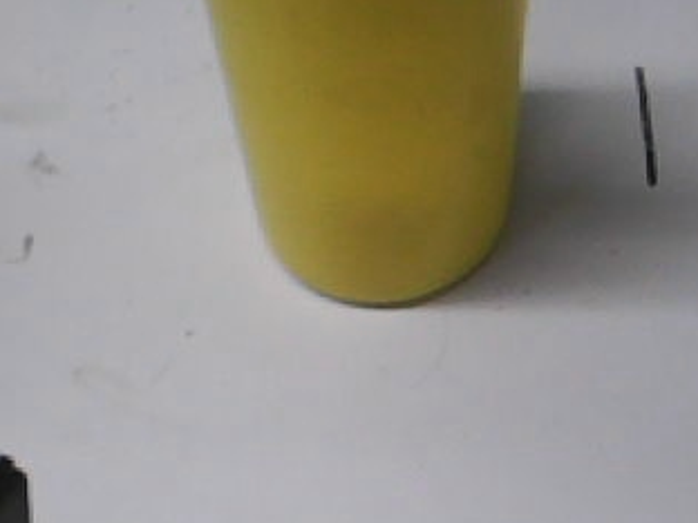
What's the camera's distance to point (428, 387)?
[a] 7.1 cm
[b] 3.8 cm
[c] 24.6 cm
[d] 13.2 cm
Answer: [c]
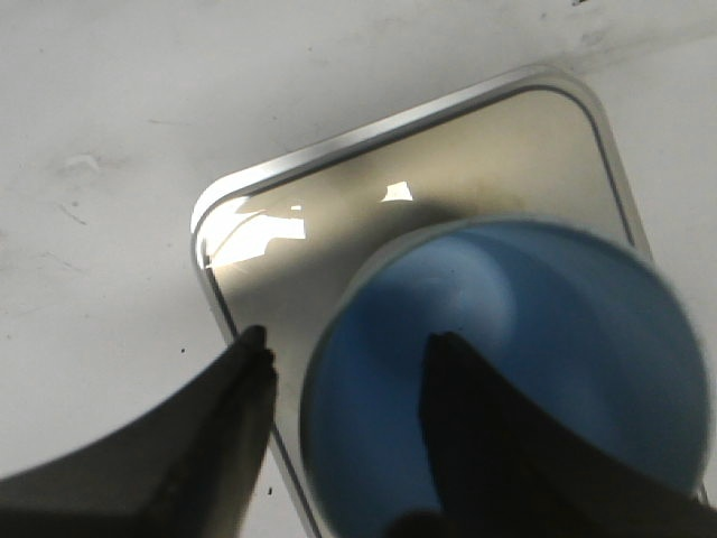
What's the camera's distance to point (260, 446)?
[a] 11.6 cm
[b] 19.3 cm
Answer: [a]
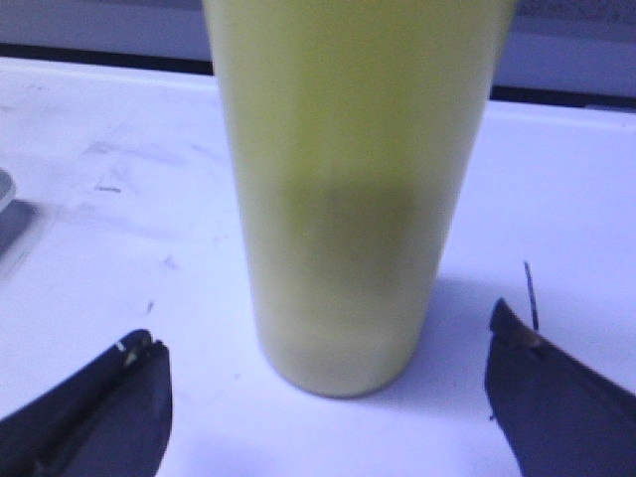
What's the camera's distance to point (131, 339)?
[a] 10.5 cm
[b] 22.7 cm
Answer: [a]
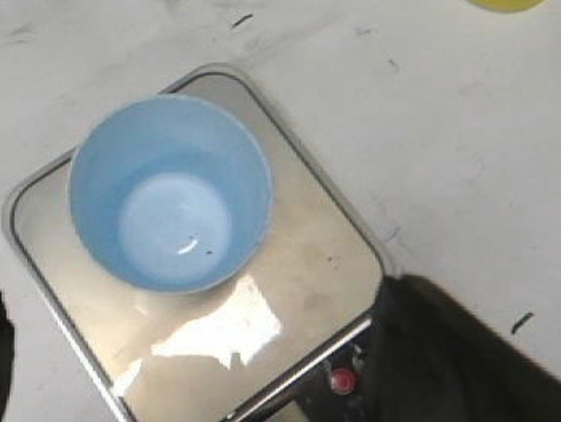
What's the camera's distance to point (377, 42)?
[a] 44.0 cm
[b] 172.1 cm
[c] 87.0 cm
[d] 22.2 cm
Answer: [a]
